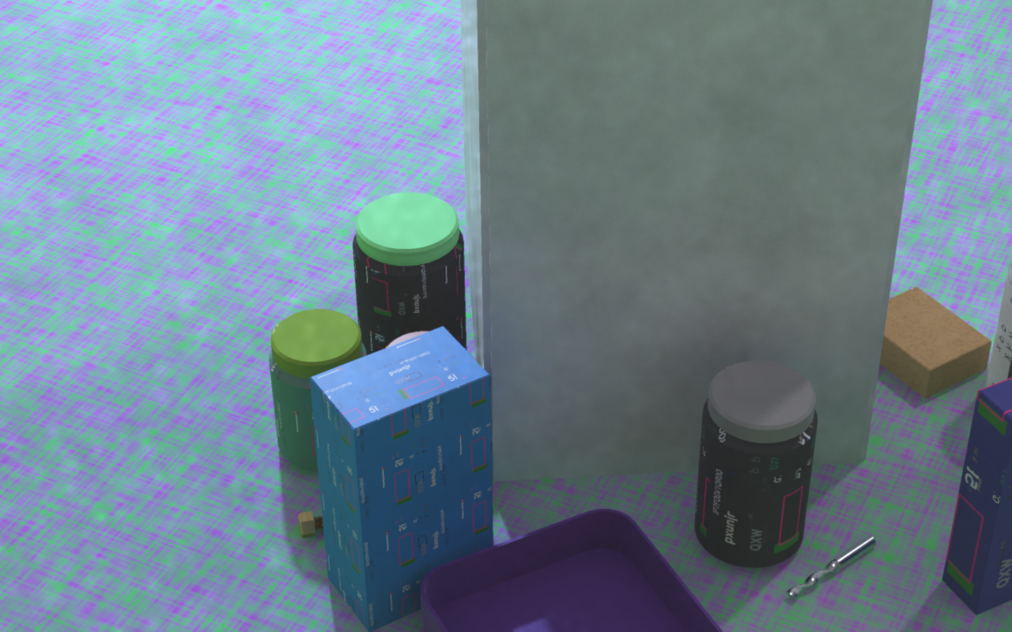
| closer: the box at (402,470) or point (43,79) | The box at (402,470). |
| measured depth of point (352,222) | 5.3 feet. |
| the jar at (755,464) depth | 4.0 feet. |
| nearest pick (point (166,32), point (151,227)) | Point (151,227). |
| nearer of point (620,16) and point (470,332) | Point (620,16). |
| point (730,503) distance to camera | 4.1 feet. |
